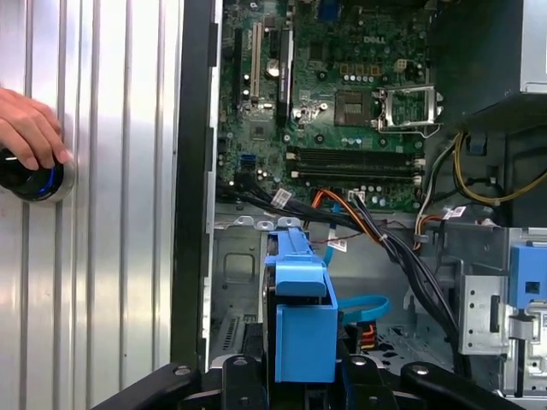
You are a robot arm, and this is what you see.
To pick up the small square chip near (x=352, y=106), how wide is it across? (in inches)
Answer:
Approx. 1.7in.
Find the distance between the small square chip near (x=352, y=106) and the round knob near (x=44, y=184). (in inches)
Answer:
Approx. 14.2in.
